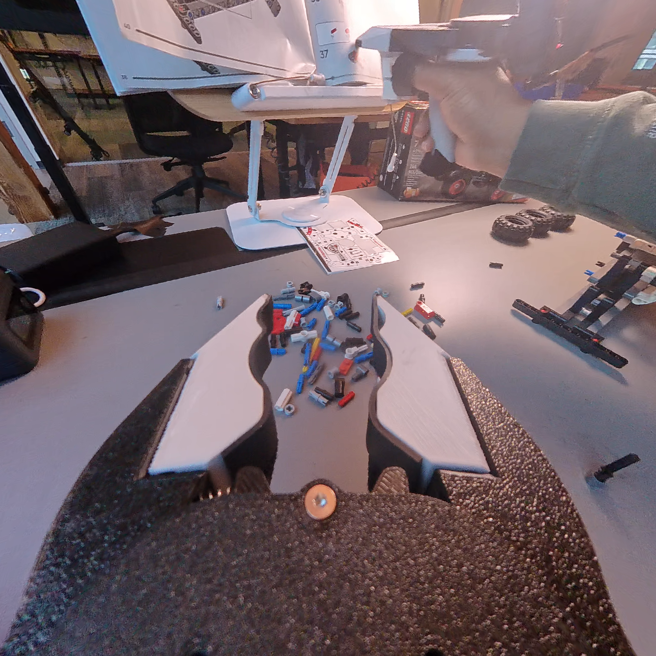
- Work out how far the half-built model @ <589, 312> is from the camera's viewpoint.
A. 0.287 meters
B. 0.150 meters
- A
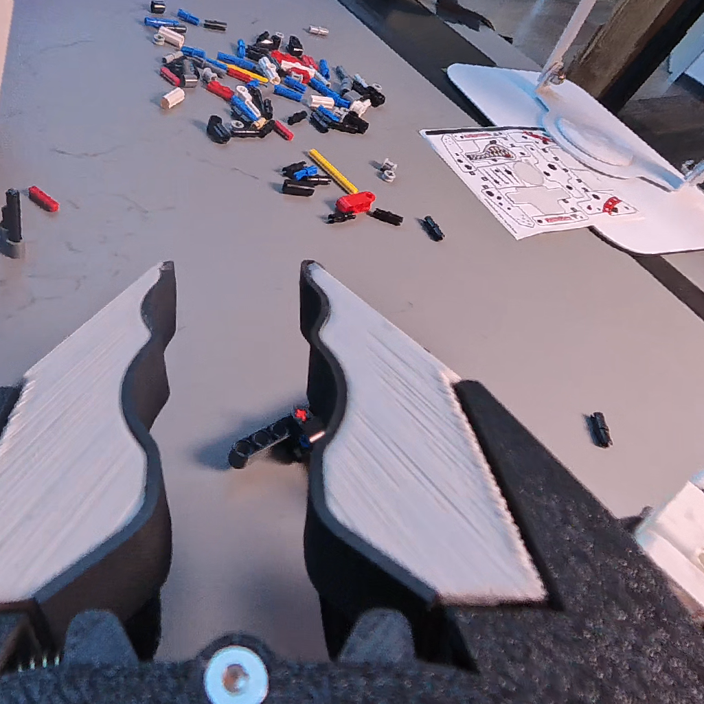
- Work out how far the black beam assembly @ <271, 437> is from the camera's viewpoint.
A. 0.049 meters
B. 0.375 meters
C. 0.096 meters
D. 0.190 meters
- D
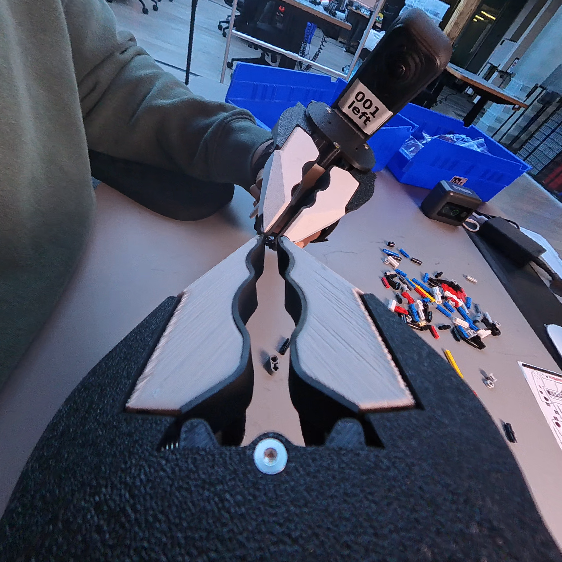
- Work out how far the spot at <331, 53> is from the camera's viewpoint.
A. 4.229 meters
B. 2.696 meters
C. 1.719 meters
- A
